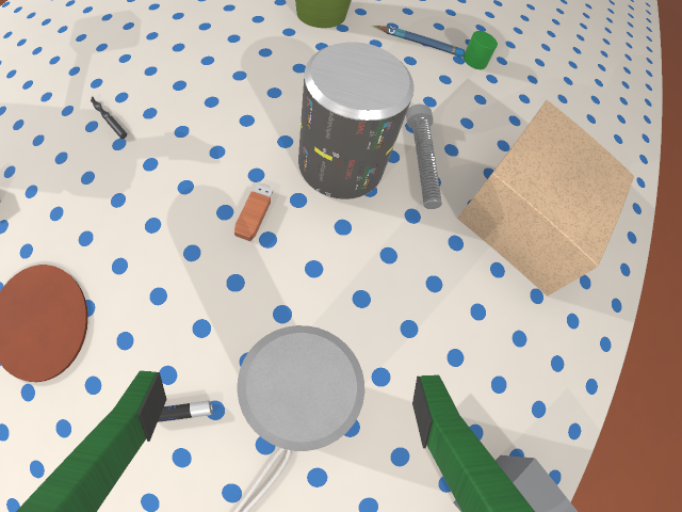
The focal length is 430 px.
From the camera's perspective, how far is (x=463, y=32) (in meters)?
0.47

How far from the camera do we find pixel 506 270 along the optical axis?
0.35m

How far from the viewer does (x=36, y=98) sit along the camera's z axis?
0.36 meters

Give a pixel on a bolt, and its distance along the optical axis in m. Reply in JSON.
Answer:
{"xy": [425, 154], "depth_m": 0.362}

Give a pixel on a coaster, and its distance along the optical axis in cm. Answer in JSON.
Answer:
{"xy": [38, 323], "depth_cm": 27.8}

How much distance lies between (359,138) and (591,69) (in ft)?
1.41

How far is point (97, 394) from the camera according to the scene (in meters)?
0.27

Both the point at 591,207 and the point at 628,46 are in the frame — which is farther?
the point at 628,46

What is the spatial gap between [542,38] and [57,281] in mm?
623

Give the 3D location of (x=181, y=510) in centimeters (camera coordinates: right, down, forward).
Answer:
(-10.9, 17.8, 25.0)

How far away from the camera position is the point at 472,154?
39.2 cm

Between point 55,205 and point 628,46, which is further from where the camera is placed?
point 628,46

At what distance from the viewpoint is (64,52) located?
0.39m

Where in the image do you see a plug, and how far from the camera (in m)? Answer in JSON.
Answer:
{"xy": [253, 212], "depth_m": 0.331}

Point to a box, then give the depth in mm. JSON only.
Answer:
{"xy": [551, 202], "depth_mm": 293}

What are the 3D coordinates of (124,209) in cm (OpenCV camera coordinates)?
(-18.0, -3.9, 32.7)

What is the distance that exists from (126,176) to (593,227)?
38.4 centimetres

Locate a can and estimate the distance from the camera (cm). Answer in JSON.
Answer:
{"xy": [301, 388], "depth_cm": 16.7}

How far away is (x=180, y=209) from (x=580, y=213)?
1.033 feet

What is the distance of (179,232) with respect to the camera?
0.33m

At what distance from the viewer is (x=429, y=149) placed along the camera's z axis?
362mm

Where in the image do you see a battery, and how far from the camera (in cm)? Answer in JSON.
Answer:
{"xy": [185, 411], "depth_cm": 26.8}
